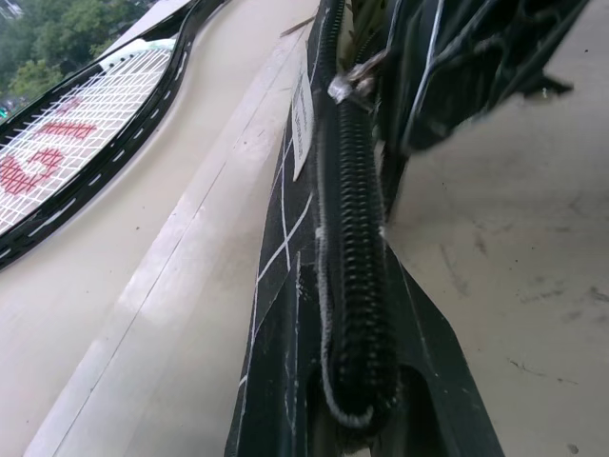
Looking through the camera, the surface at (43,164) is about 31.7 cm away.
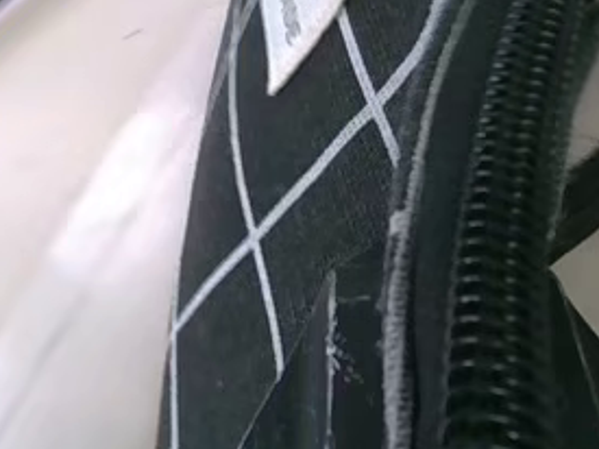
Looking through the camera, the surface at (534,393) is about 5.9 cm away.
